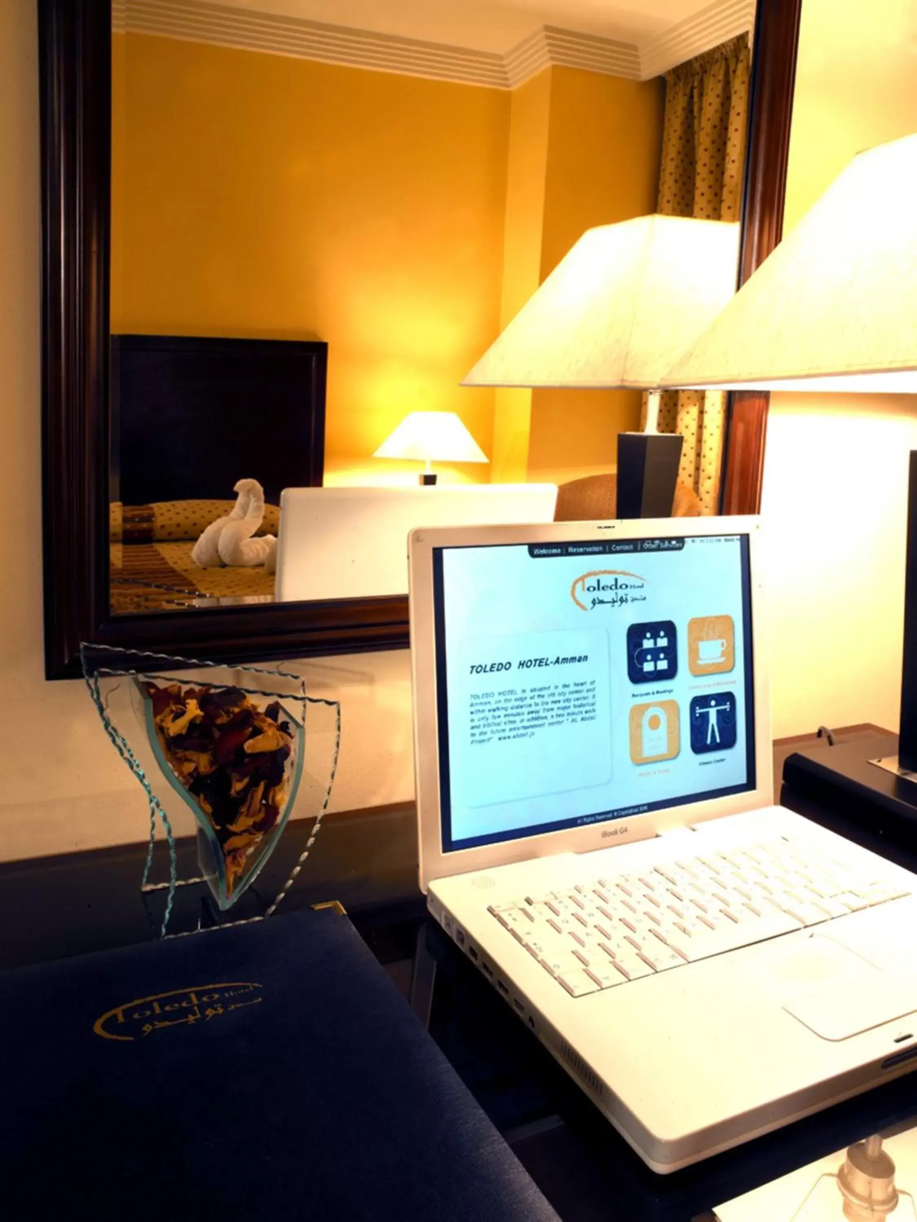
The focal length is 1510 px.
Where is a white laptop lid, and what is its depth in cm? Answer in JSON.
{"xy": [582, 686], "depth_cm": 113.6}
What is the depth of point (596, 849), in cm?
114.3
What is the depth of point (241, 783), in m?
1.056
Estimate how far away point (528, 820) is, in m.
1.120
